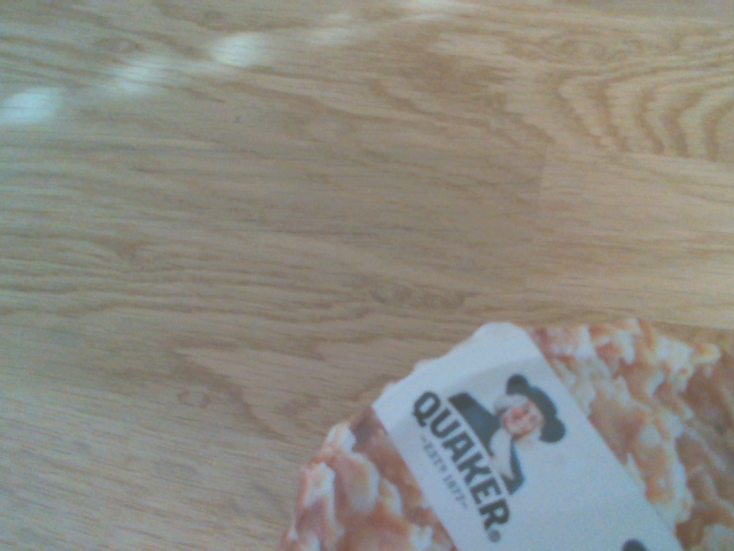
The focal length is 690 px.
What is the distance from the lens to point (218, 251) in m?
0.222

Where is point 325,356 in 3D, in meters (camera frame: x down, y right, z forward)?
(0.026, -0.013, 0.208)

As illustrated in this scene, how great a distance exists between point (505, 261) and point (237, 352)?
0.085 metres

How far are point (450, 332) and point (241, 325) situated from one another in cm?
6.4

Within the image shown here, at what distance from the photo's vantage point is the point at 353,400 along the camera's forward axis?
20.3 cm

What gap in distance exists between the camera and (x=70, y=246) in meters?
0.231

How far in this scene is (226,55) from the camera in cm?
24.0

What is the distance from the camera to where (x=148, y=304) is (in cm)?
22.1

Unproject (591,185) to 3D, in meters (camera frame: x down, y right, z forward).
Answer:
(-0.025, 0.066, 0.208)

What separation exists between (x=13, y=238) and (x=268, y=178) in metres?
0.089

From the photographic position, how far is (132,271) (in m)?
0.225

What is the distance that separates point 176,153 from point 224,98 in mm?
25

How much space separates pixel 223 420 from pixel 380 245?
7.1cm

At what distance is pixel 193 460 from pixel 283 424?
29 mm

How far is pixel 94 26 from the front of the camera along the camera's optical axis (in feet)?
0.825

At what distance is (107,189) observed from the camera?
0.768 feet

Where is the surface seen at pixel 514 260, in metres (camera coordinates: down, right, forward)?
(-0.003, 0.043, 0.205)

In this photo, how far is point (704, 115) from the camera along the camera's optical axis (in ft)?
0.687
